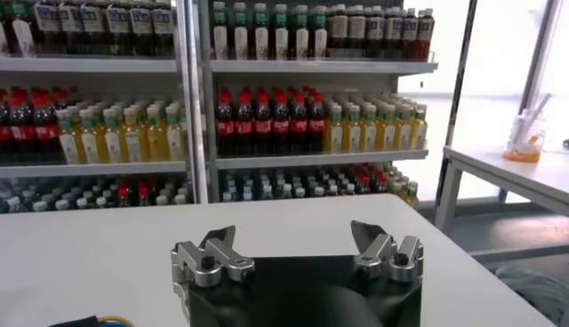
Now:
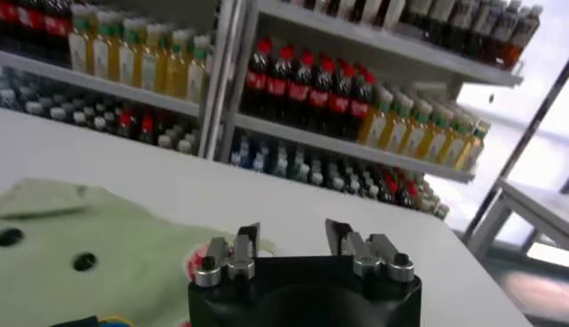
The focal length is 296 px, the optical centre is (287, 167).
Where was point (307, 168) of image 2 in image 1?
[289, 186]
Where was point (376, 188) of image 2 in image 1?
[352, 185]
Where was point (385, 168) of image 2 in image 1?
[356, 166]
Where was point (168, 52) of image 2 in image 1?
[146, 125]
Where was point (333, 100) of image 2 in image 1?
[294, 124]
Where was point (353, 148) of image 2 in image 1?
[323, 158]
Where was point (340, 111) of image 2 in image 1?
[302, 131]
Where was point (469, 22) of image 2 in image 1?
[381, 33]
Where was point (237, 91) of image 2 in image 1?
[212, 140]
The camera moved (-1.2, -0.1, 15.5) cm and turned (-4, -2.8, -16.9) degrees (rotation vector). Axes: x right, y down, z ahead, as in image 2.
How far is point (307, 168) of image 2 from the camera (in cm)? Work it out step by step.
Match in image 1: (289, 186)
Lens distortion: small
Without the rotation = (289, 186) rotated by (4, 2.8, 16.9) degrees = (301, 167)
Shift in x = 301 - 307 = -6 px, too small to triangulate
Depth ≈ 105.0 cm
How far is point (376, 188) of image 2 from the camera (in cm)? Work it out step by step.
Match in image 1: (352, 185)
Lens distortion: small
Without the rotation = (352, 185) rotated by (4, 2.8, 16.9) degrees = (362, 185)
Shift in x = 362 - 376 = -14 px
Pixels from centre = 362 - 287 = 75 px
Depth = (focal length * move right - pixels from centre * move ahead) / shift = (296 * (-1.2) - 75 * 15.5) / (-14) = (-355.2 - 1162.5) / (-14) = -1517.7 / (-14) = 108.4 cm
